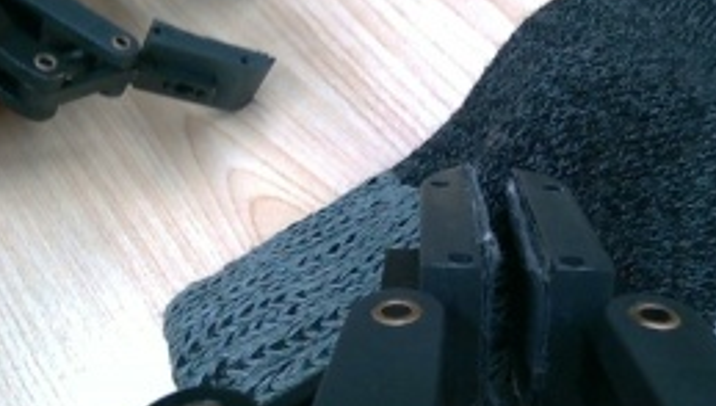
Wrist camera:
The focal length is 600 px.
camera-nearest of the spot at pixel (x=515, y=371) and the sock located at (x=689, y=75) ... the spot at pixel (x=515, y=371)
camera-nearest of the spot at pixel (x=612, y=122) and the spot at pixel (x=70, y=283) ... the spot at pixel (x=612, y=122)
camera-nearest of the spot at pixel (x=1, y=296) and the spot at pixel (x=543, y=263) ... the spot at pixel (x=543, y=263)
